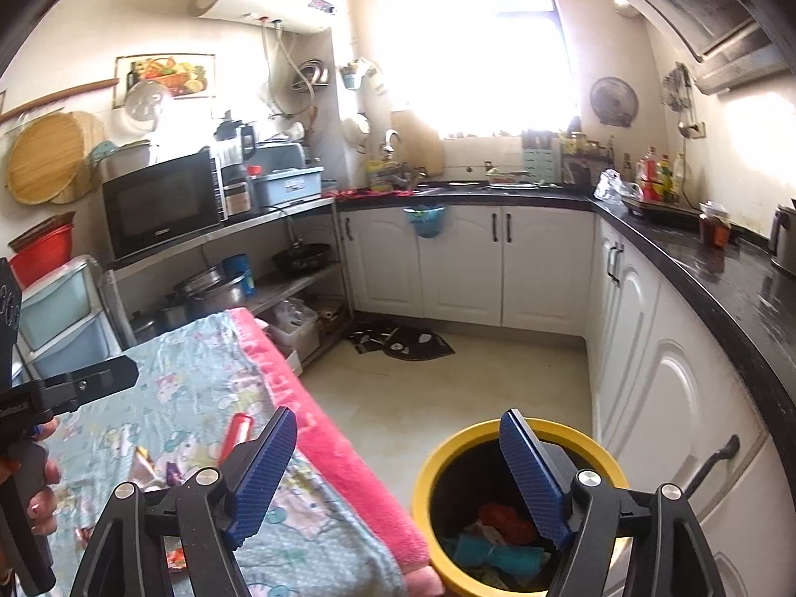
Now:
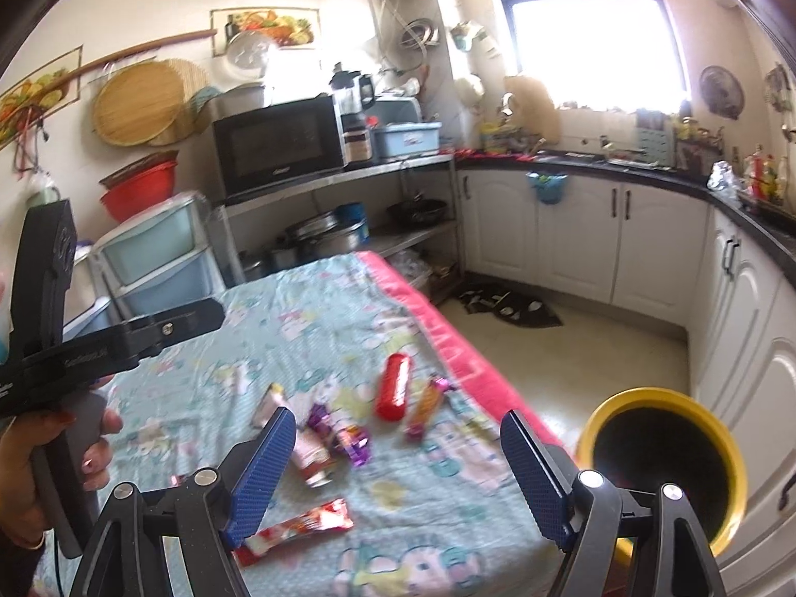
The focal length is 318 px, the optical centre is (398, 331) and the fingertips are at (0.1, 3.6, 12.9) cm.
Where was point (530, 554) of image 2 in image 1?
[348, 594]
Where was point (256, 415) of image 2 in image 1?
[130, 475]
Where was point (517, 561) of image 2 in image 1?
out of view
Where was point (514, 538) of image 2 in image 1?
[329, 579]
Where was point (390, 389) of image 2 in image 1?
[229, 447]
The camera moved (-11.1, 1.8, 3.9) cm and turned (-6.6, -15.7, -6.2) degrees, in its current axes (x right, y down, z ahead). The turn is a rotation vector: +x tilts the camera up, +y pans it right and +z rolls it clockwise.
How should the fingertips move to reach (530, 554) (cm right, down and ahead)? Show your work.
Same point in image 1: (348, 594)
Lens distortion: too large to triangulate
Depth ≈ 18.8 cm
Right of the camera ≈ 10.4 cm
Down from the camera ≈ 17.7 cm
Offset = (right, down, depth) - fingertips = (10.4, 17.7, 18.8) - (0.1, 3.6, 12.9) = (10.3, 14.1, 5.9) cm
Would the fingertips close on that exact spot? no
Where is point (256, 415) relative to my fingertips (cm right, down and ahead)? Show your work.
Same point in image 1: (130, 475)
Lens distortion: too large to triangulate
Depth ≈ 31.9 cm
Right of the camera ≈ -15.7 cm
Down from the camera ≈ 9.4 cm
Offset = (right, down, depth) - fingertips = (-15.7, 9.4, 31.9) - (0.1, 3.6, 12.9) = (-15.8, 5.8, 19.0) cm
Would the fingertips close on that exact spot? no
